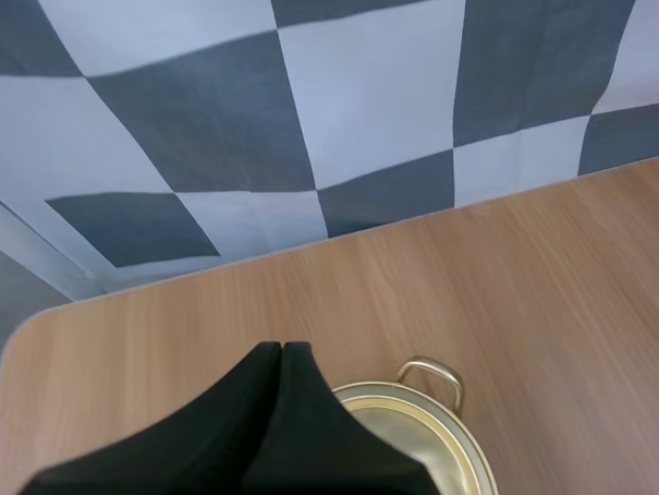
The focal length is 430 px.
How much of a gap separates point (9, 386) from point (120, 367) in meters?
0.13

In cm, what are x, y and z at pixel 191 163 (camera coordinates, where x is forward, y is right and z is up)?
(42.5, -13.9, 8.5)

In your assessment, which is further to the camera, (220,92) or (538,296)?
(538,296)

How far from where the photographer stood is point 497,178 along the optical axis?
0.49 meters

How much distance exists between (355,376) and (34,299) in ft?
1.44

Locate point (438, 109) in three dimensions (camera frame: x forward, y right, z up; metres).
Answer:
(0.421, 0.108, 0.137)

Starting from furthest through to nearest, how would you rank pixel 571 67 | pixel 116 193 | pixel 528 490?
1. pixel 116 193
2. pixel 571 67
3. pixel 528 490

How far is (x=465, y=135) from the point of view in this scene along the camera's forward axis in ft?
1.48

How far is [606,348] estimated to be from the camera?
0.40m

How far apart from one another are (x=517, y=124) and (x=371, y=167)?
0.16m

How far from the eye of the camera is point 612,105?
1.470 feet

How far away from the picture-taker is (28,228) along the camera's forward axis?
50.3 centimetres

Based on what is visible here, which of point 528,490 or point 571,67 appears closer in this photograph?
point 528,490

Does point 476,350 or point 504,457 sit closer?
point 504,457

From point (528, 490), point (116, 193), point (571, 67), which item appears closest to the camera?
point (528, 490)

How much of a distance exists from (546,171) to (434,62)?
0.21 m

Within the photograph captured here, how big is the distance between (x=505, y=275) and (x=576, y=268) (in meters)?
0.07

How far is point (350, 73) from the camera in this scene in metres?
0.38

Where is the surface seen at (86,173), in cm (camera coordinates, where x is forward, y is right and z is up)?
(43.5, -25.1, 7.6)

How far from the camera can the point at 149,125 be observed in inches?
15.20

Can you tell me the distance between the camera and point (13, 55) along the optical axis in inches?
12.78

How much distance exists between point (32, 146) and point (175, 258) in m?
0.23

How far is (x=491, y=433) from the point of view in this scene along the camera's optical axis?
1.223 ft
